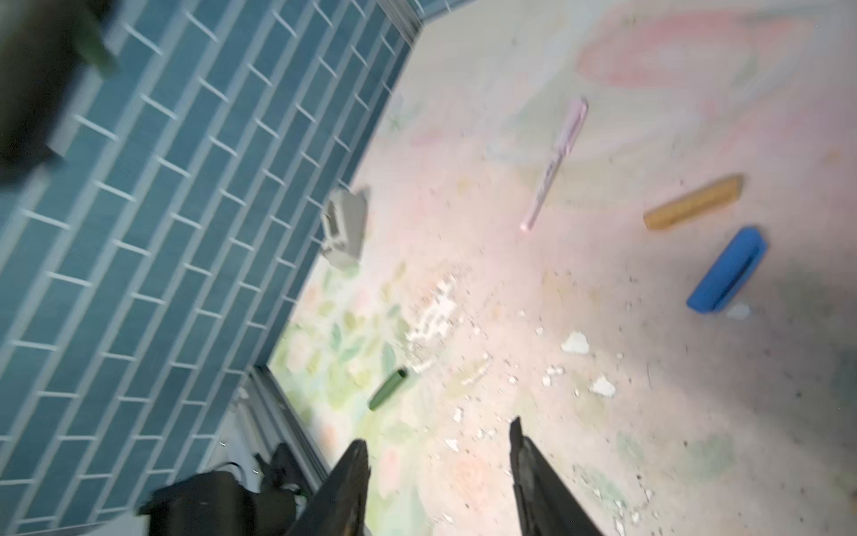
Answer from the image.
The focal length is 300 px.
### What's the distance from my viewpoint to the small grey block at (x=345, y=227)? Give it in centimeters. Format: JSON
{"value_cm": 48}

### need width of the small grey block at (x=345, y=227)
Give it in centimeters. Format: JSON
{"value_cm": 7}

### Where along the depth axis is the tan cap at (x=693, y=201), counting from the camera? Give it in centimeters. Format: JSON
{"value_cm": 22}

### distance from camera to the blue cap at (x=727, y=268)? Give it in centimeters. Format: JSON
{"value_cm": 20}

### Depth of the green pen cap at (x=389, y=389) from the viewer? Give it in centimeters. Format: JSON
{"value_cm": 35}

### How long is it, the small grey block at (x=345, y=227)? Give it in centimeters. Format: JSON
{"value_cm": 12}

